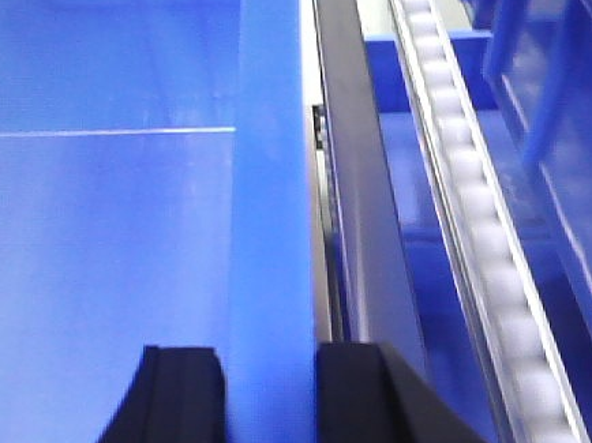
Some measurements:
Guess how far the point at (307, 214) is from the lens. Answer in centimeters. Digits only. 14.3
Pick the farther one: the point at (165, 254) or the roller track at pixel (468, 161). roller track at pixel (468, 161)
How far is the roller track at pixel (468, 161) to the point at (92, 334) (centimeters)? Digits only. 30.3
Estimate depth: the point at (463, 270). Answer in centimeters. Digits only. 42.9
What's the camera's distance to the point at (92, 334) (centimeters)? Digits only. 28.1
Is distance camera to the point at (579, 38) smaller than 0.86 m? Yes
